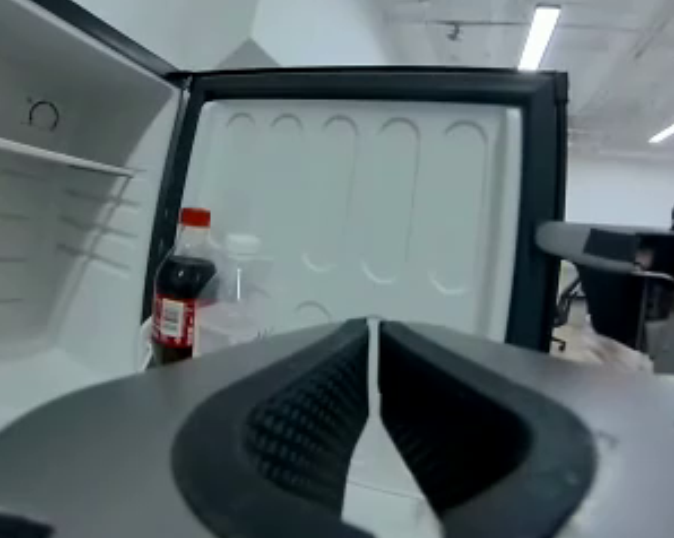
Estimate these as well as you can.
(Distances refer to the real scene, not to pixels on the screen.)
If I drew a straight line from the point at 668,7 to the point at 503,12, how long would it be?
Answer:
approx 166.6 cm
Is it the point at 272,19 or the point at 548,263 that's closer to the camera?
Answer:
It's the point at 548,263.
Of the two, the point at 550,267 and the point at 503,12, which is closest to the camera?
Answer:
The point at 550,267 is nearer the lens.
What's the camera's distance to the point at 634,44?
Answer:
I'd say 228.4 cm.
